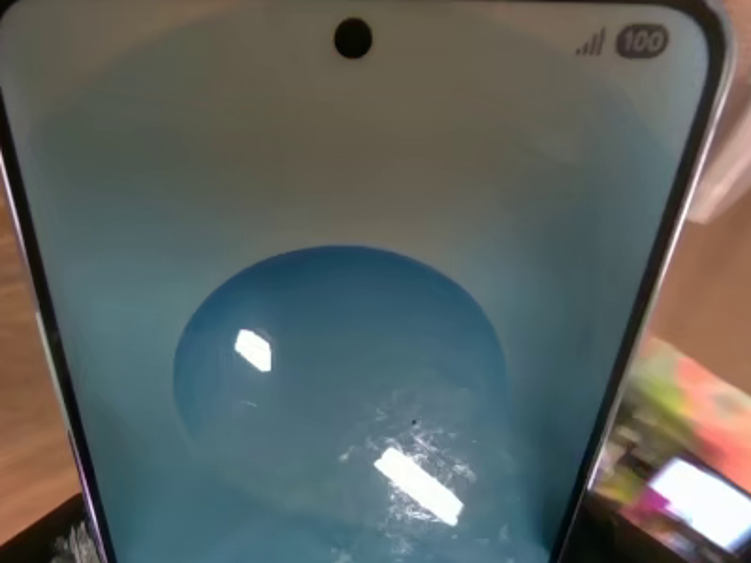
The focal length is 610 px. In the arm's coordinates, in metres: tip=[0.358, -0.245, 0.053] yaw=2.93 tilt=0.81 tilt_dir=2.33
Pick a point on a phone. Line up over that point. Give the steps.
Phone: pixel (351, 166)
Where the gripper would land: (325, 523)
Offset right in the image ≈ 0.014 m
Offset up in the image ≈ 0.054 m
Image right, in the arm's axes = (cos(yaw), sin(yaw)) = (cos(2.93), sin(2.93)) = (-0.978, 0.210)
Image up, in the arm's axes = (-sin(yaw), cos(yaw)) = (-0.210, -0.978)
Move = offset right * image right + offset up * image up = 0.014 * (-0.978, 0.210) + 0.054 * (-0.210, -0.978) = (-0.025, -0.050) m
New position = tip + move = (0.358, -0.245) + (-0.025, -0.050) = (0.333, -0.295) m
Length of the move = sqrt((-0.025)^2 + (-0.050)^2) = 0.056 m
Lined up before moving (within 0.02 m)? 0.056 >= 0.02, so no
